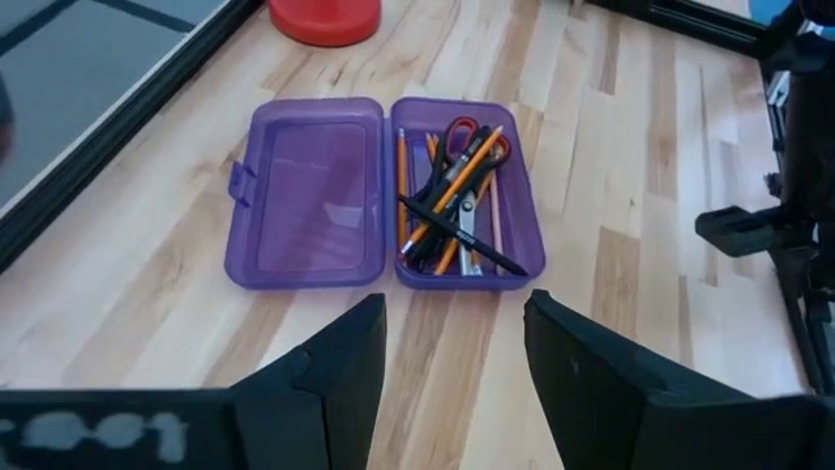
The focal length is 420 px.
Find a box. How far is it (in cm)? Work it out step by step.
Location: (315, 176)
Opposite edges: (230, 193), (530, 193)
Size in pixels = 530 − 230 = 300 px
Actual size ≈ 29.0 cm
Depth = focal length × actual size / size in pixels = 420 × 29.0 / 300 = 40.6 cm
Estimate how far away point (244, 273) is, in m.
0.367
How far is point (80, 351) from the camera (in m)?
0.323
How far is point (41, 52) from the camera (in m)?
1.584
